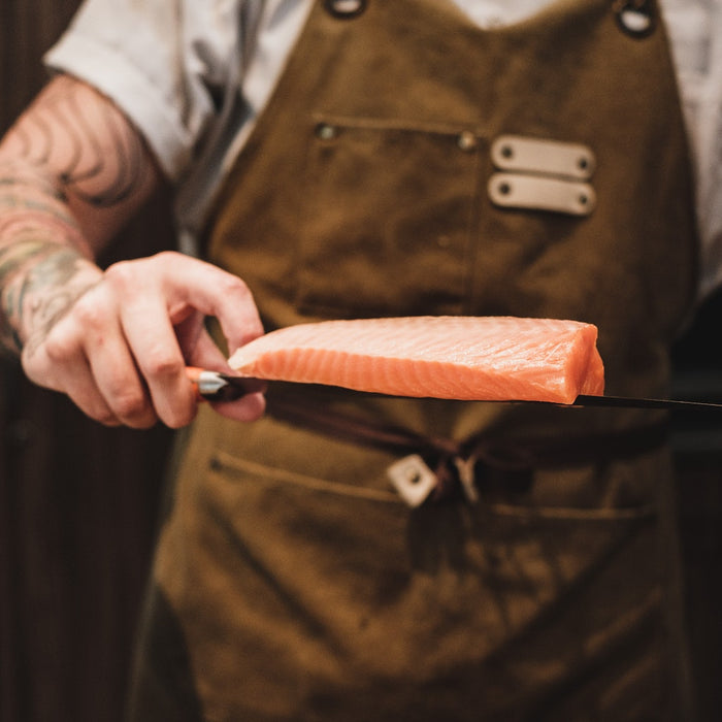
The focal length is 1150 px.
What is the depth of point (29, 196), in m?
0.680
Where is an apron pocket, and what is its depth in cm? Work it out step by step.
Pixel: (387, 218)
Edge pixels: (362, 315), (412, 125)
Size in the image = √((412 − 362)² + (315 − 125)²) = 196 px
Actual size ≈ 12.1 cm
Distance = focal length × actual size / size in the image = 1150 × 12.1 / 196 = 71.0 cm
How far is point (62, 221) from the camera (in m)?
0.680
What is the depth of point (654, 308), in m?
0.742
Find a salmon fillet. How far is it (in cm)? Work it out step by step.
Pixel: (436, 356)
Edge pixels: (235, 353), (600, 362)
Size in the image = √((600 − 235)² + (362 − 353)²) = 365 px
Actual size ≈ 18.2 cm
Distance = focal length × actual size / size in the image = 1150 × 18.2 / 365 = 57.3 cm
